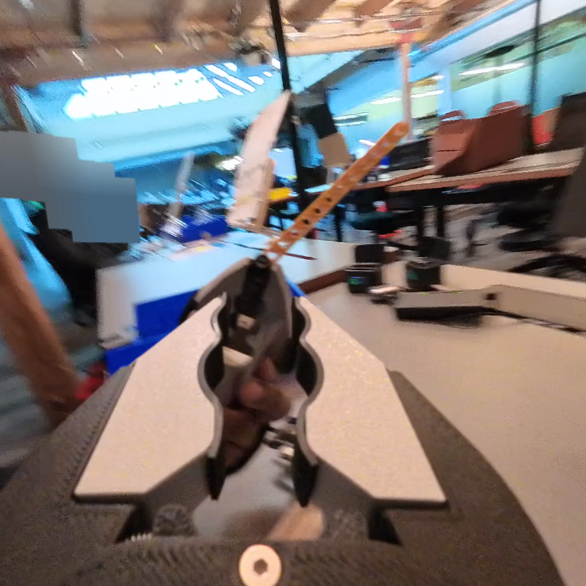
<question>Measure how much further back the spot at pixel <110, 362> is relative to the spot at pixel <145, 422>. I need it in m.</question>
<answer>~0.358 meters</answer>
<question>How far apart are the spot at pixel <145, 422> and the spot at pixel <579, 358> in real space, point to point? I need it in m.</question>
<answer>~0.511 meters</answer>
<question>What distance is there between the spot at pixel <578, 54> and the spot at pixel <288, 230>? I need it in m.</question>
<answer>~6.867 meters</answer>
